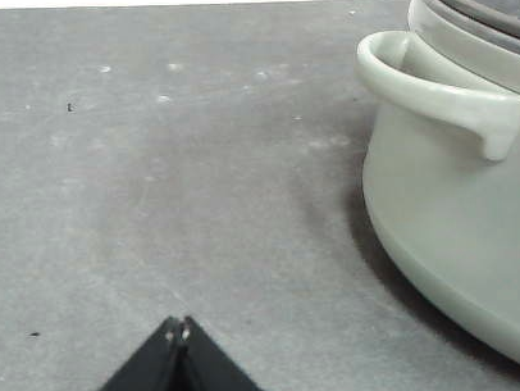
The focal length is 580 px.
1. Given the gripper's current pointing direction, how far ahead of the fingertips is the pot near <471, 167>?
0.098 metres
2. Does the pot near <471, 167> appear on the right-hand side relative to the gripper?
yes
